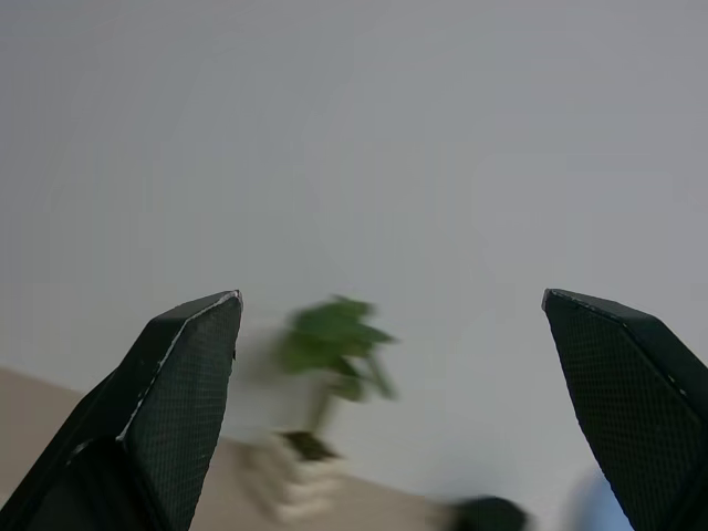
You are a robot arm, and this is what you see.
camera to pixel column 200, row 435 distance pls 7.8 centimetres
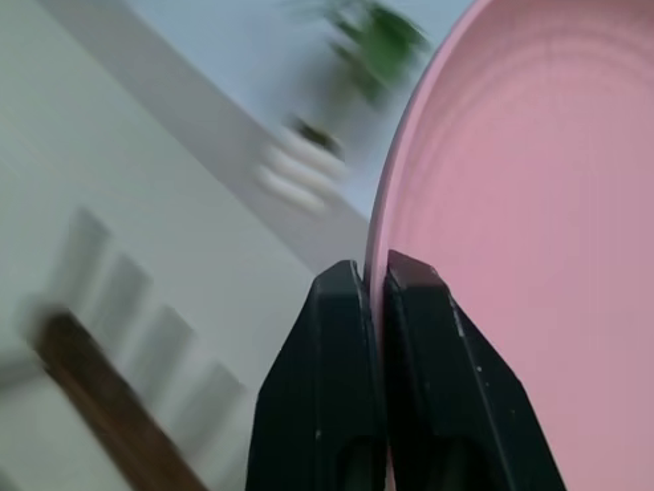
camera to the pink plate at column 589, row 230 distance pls 14.9 centimetres
